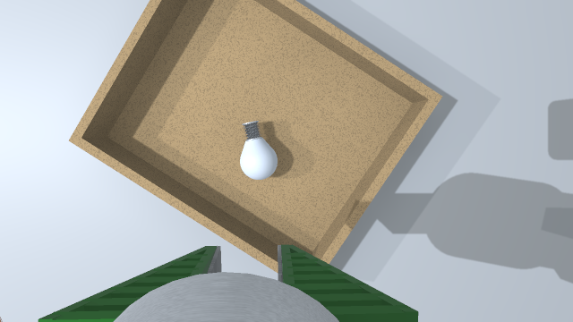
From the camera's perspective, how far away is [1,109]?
0.264 meters

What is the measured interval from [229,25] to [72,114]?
0.133 metres

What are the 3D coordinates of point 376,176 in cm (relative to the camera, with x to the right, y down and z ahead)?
(5.7, 1.0, 22.6)

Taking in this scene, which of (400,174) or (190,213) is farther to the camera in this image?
(400,174)

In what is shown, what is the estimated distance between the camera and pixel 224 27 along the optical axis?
0.252 m

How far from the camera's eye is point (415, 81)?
22.0 centimetres

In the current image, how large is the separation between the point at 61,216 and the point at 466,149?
0.991 ft

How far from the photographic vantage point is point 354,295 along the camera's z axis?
0.089 metres

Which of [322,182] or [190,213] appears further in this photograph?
[322,182]

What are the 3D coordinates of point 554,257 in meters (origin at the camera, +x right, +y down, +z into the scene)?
(0.195, 0.070, 0.262)

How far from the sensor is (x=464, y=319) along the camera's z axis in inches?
10.54

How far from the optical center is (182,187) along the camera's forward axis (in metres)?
0.256

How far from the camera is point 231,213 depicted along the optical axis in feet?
0.862

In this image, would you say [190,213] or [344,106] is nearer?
[190,213]

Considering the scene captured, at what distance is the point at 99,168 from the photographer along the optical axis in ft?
0.873

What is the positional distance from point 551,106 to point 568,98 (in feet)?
0.040

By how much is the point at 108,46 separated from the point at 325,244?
20.8cm

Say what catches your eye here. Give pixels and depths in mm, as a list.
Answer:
- bulb (257,154): 234 mm
- tray (269,79): 254 mm
